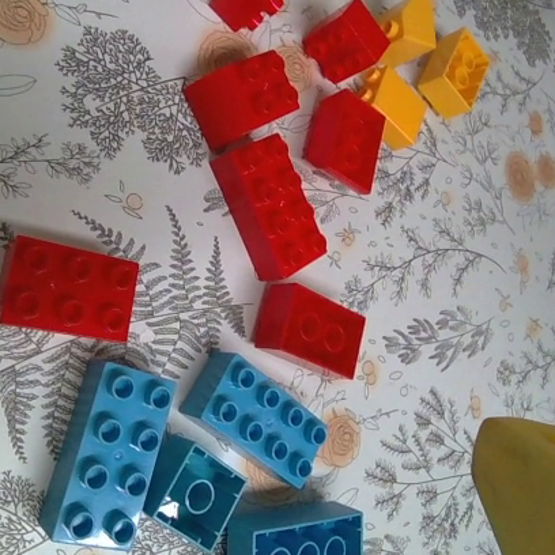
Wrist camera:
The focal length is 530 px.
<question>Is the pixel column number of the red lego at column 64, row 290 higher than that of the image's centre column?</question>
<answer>no</answer>
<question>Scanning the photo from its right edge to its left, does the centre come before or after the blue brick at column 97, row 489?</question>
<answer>before</answer>
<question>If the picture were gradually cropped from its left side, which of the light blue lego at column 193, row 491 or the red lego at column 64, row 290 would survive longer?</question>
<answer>the light blue lego</answer>
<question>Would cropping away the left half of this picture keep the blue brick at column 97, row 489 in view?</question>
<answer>no</answer>
